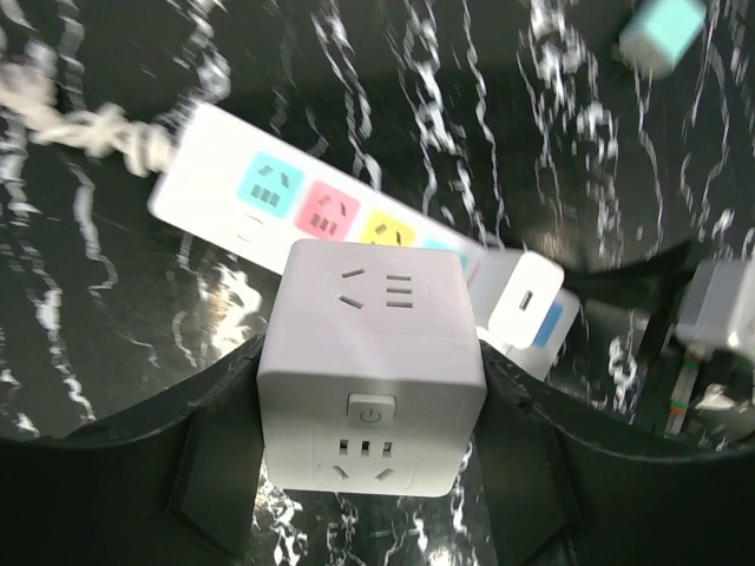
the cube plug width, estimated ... 0.06 m.
